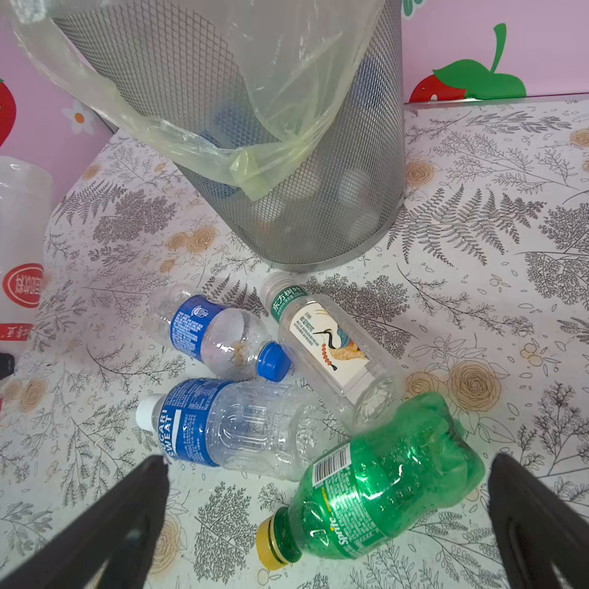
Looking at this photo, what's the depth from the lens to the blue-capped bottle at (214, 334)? 296 millimeters.
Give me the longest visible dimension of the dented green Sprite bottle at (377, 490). 159 millimeters.
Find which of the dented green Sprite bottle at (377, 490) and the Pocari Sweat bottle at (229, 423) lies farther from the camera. The Pocari Sweat bottle.
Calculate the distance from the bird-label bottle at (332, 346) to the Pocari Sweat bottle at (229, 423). 93 millimeters.
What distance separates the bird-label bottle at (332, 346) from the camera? 248 millimeters.
